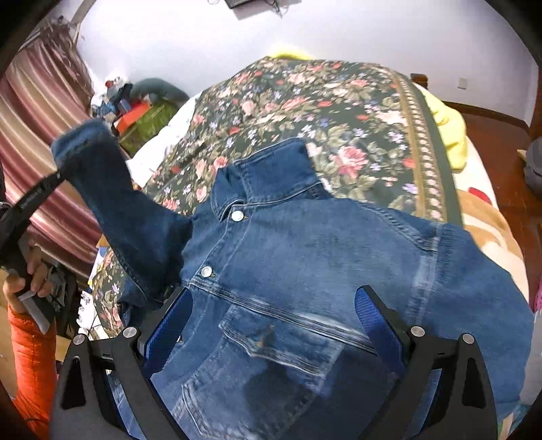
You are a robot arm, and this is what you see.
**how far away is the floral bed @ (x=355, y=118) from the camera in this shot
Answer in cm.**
Approximately 30.6 centimetres.

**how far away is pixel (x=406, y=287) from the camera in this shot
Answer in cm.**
Approximately 14.1 centimetres.

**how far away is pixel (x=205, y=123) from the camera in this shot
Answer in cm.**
Approximately 54.4 centimetres.

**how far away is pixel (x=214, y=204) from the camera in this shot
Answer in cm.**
Approximately 33.9 centimetres.

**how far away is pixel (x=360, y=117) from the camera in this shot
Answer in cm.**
Approximately 30.7 centimetres.

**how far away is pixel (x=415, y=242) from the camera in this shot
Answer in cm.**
Approximately 16.4 centimetres.

